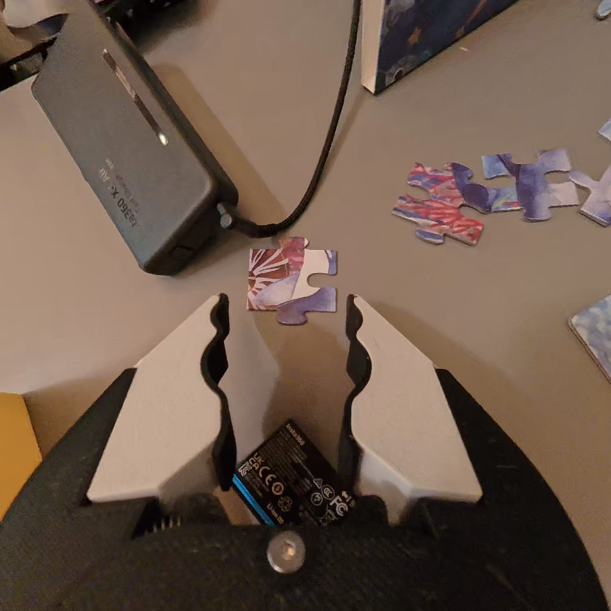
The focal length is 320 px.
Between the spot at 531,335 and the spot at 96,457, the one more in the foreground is the spot at 96,457.
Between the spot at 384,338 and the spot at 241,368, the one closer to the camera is the spot at 384,338.
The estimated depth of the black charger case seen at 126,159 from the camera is 15.6cm.
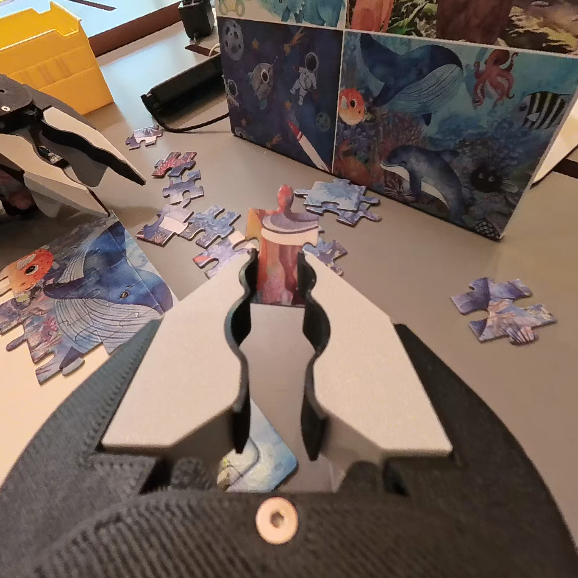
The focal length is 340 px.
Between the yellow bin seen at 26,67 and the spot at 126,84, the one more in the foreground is the yellow bin seen at 26,67.
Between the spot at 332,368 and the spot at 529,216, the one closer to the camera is the spot at 332,368.
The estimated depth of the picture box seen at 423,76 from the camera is 22.4cm.
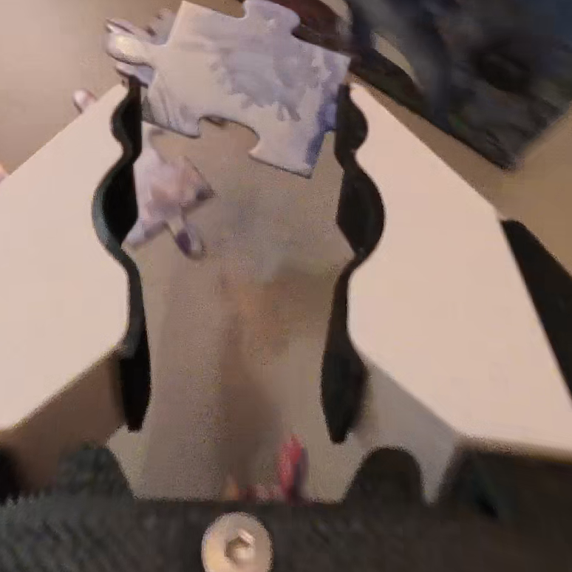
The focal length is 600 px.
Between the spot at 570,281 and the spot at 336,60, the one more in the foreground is the spot at 570,281.
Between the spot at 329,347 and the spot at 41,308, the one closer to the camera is the spot at 41,308.
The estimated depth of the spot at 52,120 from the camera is 20.3cm.
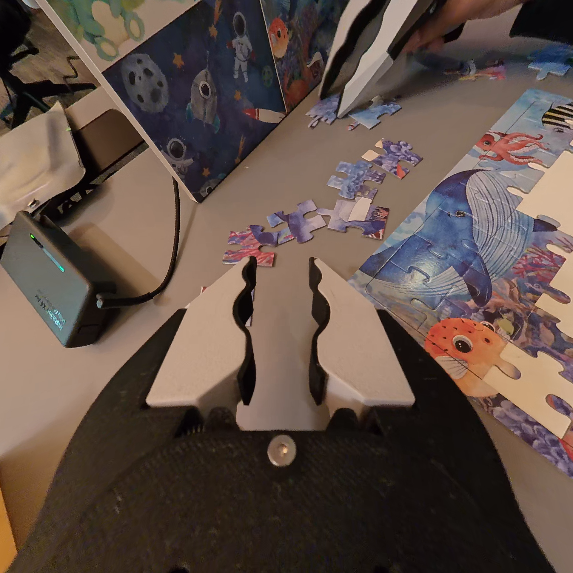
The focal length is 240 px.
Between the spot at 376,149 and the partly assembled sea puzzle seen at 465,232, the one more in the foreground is the partly assembled sea puzzle seen at 465,232.
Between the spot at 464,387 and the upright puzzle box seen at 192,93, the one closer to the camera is the spot at 464,387.
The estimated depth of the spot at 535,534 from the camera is 12.7cm.
